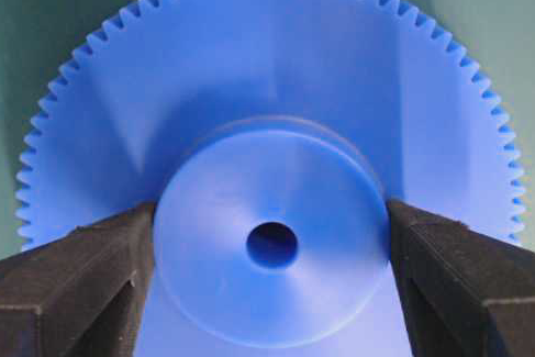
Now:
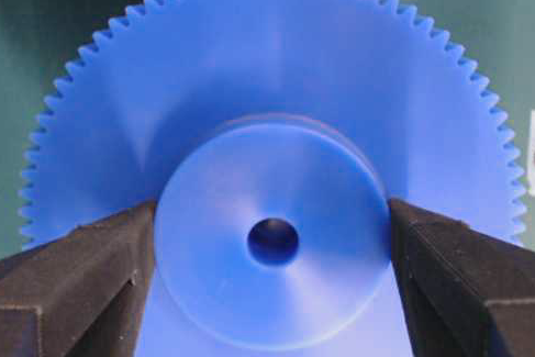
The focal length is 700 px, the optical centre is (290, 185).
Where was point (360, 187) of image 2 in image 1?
moved
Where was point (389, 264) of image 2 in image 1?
moved
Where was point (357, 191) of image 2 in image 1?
moved
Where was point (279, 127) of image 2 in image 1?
moved
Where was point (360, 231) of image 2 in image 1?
moved
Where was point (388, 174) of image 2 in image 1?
moved
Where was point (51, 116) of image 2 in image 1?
moved
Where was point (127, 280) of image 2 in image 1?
on the gripper
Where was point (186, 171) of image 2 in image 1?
moved
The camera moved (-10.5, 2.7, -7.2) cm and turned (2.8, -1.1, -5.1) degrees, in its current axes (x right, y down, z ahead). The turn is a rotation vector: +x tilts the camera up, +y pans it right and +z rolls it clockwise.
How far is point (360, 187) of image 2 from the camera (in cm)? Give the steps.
Same point in image 1: it moved, so can't triangulate
Estimated depth ~ 15.3 cm
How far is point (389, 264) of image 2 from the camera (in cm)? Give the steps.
Same point in image 1: it moved, so can't triangulate
Estimated depth ~ 15.8 cm
